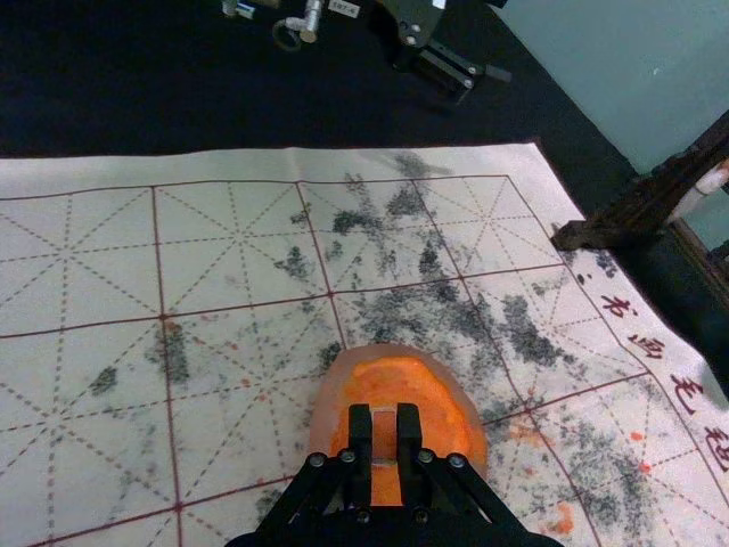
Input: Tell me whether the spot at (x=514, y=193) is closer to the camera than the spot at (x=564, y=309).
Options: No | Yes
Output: No
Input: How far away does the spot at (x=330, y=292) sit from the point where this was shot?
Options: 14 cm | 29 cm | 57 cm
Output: 29 cm
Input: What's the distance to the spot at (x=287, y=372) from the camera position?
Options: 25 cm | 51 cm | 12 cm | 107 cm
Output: 25 cm
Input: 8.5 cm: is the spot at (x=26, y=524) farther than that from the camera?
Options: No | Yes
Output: Yes
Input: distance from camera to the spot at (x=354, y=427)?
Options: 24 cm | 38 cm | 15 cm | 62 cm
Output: 15 cm
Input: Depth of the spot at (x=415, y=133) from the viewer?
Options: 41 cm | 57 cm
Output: 41 cm
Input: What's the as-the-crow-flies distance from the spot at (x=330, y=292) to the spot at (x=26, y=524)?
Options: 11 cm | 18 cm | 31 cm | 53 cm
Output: 18 cm
